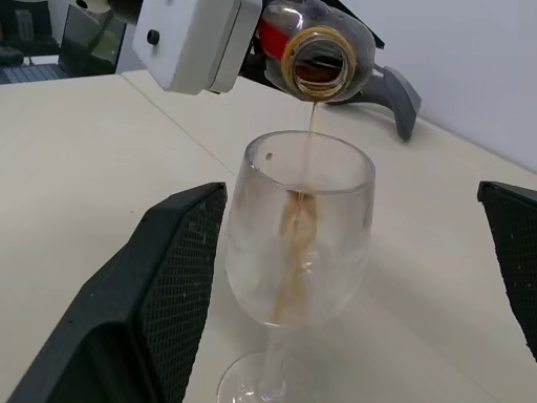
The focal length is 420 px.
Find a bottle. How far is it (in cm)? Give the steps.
Position in the image: (318, 49)
Endpoints: (291, 93), (334, 7)
Size in the image = √((334 - 291)² + (93 - 7)²) = 96 px
Actual size ≈ 3.8 cm
Depth = focal length × actual size / size in the image = 420 × 3.8 / 96 = 16.6 cm
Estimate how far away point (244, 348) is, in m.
0.287
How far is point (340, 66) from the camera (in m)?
0.159
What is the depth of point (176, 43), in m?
0.143
